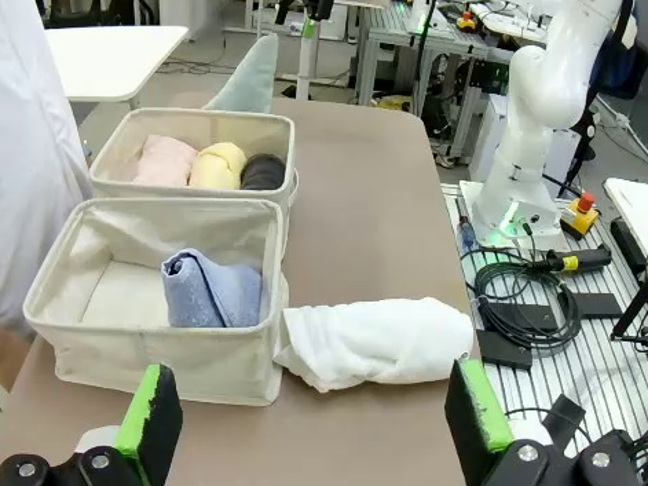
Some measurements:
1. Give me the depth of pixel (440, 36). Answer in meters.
Around 2.115 m.
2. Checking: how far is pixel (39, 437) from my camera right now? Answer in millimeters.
Approximately 477 mm.
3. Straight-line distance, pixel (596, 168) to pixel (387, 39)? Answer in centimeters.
approx 173.5 cm
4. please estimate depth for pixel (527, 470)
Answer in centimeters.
About 8.9 cm from the camera.
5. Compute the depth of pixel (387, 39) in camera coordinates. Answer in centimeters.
Depth: 210.0 cm.
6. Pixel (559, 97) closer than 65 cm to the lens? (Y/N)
N
